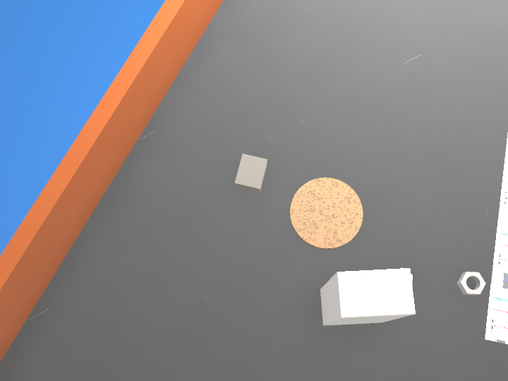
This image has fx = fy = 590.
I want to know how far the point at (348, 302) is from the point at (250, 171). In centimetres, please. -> 24
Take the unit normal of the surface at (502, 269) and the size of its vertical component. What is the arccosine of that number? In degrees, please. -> 0
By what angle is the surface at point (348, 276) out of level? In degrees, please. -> 0
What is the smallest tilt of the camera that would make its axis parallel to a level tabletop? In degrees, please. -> 75
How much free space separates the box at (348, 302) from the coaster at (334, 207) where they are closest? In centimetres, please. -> 5
